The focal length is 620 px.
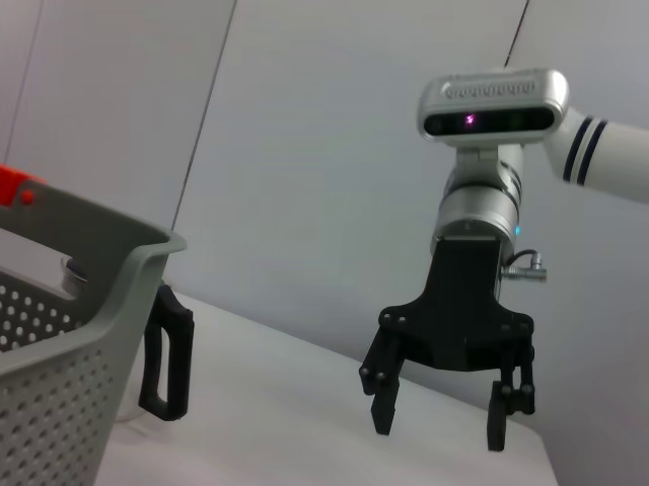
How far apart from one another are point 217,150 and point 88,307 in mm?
541

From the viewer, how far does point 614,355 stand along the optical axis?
0.838 meters

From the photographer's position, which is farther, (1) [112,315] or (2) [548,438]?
(2) [548,438]

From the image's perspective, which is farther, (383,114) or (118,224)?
(383,114)

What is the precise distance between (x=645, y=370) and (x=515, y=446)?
227mm

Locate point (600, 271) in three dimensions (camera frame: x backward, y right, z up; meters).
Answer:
(-0.828, 0.375, -0.033)

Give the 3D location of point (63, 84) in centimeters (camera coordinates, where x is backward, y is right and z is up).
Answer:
(-83.3, -34.0, 21.7)

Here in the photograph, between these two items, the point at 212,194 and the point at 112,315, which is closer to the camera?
the point at 112,315

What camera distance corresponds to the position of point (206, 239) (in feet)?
2.991

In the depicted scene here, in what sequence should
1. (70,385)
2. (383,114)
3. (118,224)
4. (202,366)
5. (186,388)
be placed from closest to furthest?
(70,385) → (118,224) → (186,388) → (202,366) → (383,114)

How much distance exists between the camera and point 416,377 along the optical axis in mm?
890

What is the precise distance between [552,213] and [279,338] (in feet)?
1.332

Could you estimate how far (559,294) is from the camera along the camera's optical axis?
83.9 cm

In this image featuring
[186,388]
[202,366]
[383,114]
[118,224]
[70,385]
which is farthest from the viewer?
[383,114]

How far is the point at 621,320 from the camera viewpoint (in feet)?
2.727

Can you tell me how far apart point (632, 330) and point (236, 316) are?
0.541 meters

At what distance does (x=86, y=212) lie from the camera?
37.0cm

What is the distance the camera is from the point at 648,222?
2.664ft

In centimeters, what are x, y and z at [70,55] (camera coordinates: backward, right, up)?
(-81.3, -32.2, 25.0)

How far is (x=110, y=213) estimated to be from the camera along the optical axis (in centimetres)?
36.5

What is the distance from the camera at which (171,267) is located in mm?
926

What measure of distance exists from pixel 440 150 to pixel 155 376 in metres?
0.508

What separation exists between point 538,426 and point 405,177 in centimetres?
39.3
